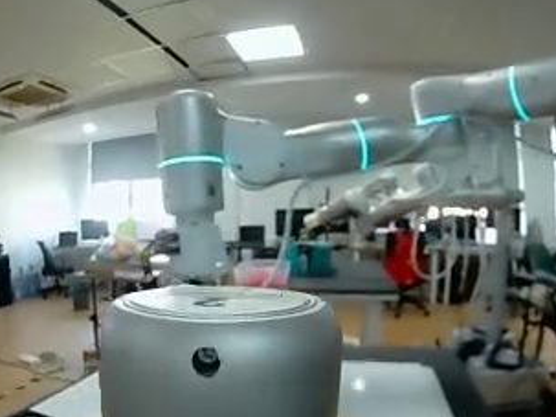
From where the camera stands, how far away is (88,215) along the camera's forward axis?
204.57 inches

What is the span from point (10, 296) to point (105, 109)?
9.258ft

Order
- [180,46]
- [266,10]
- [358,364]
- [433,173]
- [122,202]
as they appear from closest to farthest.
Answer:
[358,364] < [433,173] < [266,10] < [180,46] < [122,202]

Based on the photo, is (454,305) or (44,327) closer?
(44,327)

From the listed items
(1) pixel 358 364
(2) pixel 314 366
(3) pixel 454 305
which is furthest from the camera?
(3) pixel 454 305

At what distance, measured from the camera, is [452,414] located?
1.518ft

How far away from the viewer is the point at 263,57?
11.876ft

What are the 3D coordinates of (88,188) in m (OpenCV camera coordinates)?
(-2.743, -0.350, 5.222)

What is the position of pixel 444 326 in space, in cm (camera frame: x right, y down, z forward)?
(167.3, 109.5, 345.6)

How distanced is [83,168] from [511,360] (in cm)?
600.8

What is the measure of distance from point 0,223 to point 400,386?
5392 mm

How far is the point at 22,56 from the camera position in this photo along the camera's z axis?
279.1 centimetres

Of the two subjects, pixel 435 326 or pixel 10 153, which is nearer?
pixel 435 326

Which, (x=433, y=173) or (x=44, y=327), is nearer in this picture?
(x=433, y=173)

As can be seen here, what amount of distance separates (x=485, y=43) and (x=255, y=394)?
383.8 centimetres

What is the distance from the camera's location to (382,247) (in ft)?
15.126

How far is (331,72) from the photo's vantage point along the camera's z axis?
3.898 m

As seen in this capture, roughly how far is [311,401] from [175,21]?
10.632ft

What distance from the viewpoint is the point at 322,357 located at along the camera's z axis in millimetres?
72

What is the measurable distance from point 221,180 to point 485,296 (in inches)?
80.80

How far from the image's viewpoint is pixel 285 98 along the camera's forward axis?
452.6 centimetres

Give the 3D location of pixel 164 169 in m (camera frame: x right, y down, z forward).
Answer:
(-0.168, -0.060, 0.562)

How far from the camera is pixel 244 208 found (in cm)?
498.1
